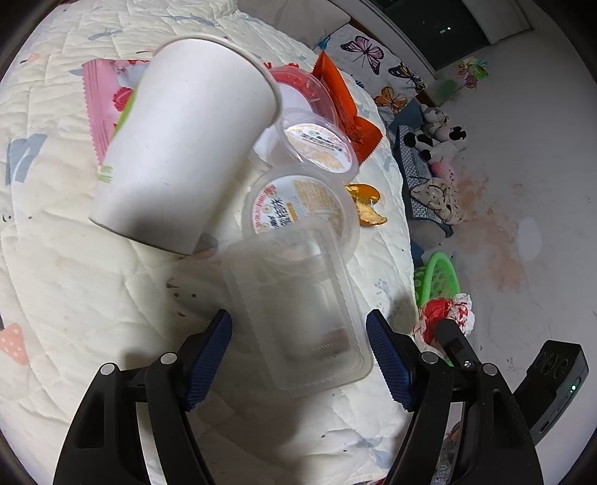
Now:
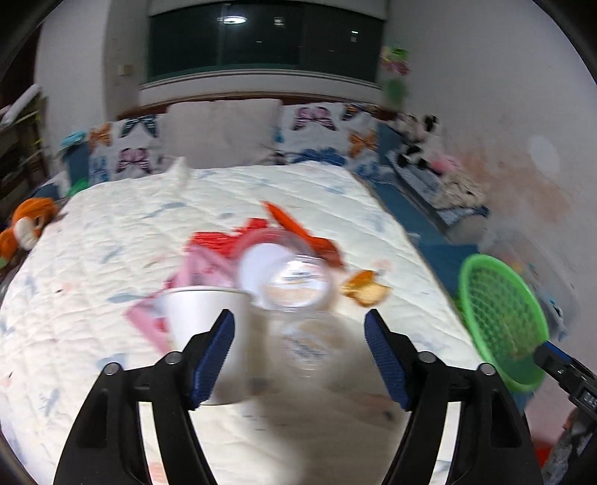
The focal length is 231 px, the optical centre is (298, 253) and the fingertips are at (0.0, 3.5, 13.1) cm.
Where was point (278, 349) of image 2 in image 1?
[252, 206]
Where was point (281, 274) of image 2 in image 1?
[301, 129]
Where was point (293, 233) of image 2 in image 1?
[332, 100]
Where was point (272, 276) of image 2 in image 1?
[291, 124]
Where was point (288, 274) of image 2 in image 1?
[310, 134]
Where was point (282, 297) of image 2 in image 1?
[296, 146]
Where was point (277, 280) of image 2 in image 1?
[294, 131]
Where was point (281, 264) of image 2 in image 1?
[305, 120]
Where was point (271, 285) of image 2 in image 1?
[286, 130]
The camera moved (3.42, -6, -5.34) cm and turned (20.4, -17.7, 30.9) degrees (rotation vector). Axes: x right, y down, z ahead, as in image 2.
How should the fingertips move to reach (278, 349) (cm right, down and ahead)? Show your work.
Same point in image 1: (252, 206)
Lens distortion: too large to triangulate
Depth ≈ 20.4 cm
Right of the camera ≈ -1.8 cm
Down from the camera ≈ 9.0 cm
From the fingertips = (right, down, depth) − fingertips = (-1.8, 9.0, 20.4) − (0.0, 3.5, 13.1) = (-1.8, 5.5, 7.3) cm
If I closed now, would that point be between the fingertips? no
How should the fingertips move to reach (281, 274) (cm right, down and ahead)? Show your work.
Same point in image 1: (301, 129)
Lens distortion: too large to triangulate
Depth ≈ 22.0 cm
Right of the camera = (x − centre x) × depth ÷ focal length = (281 − 298) × 22.0 ÷ 231 = -1.6 cm
Down from the camera = (y − centre y) × depth ÷ focal length = (274 − 253) × 22.0 ÷ 231 = 2.0 cm
From the fingertips = (right, down, depth) − fingertips = (-1.6, 2.0, 22.0) − (0.0, 3.5, 13.1) = (-1.6, -1.5, 8.9) cm
If I closed now, would that point be between the fingertips? no
